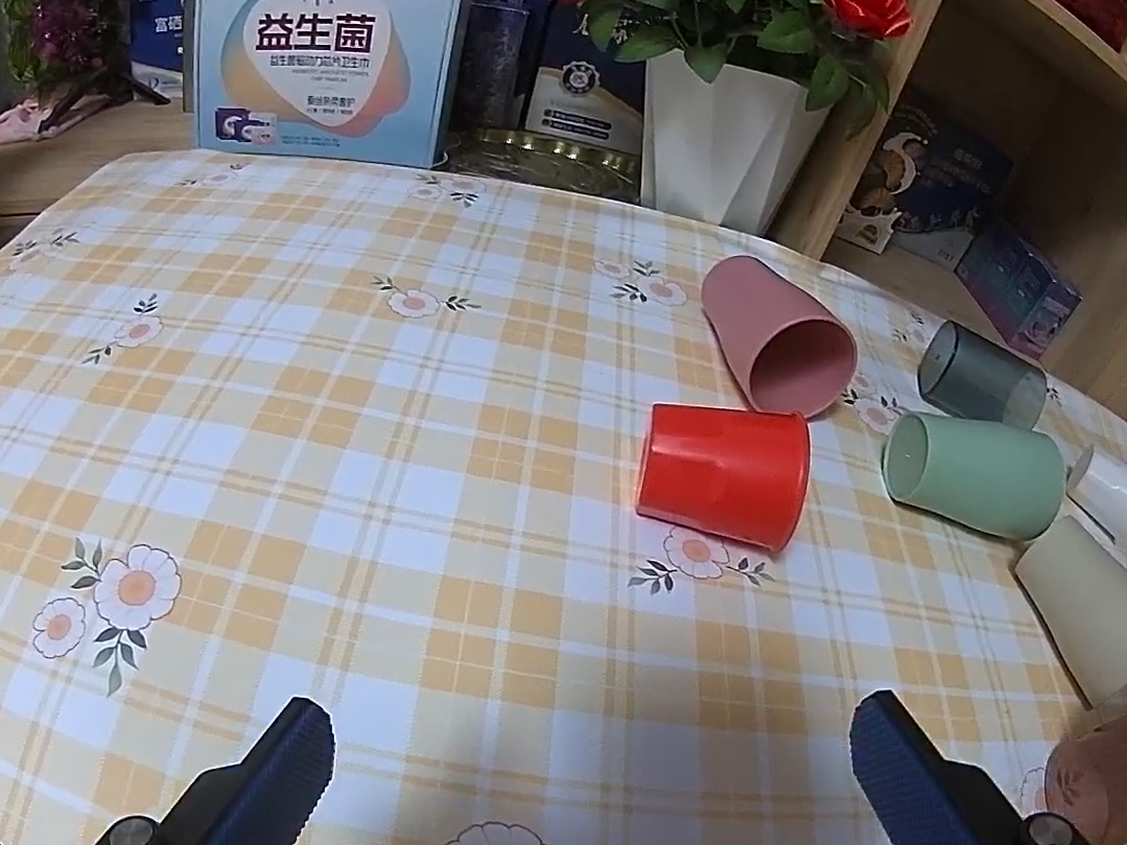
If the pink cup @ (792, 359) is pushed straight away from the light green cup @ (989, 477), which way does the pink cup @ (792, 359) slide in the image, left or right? Left
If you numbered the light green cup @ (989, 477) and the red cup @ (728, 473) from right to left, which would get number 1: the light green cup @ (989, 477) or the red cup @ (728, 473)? The light green cup
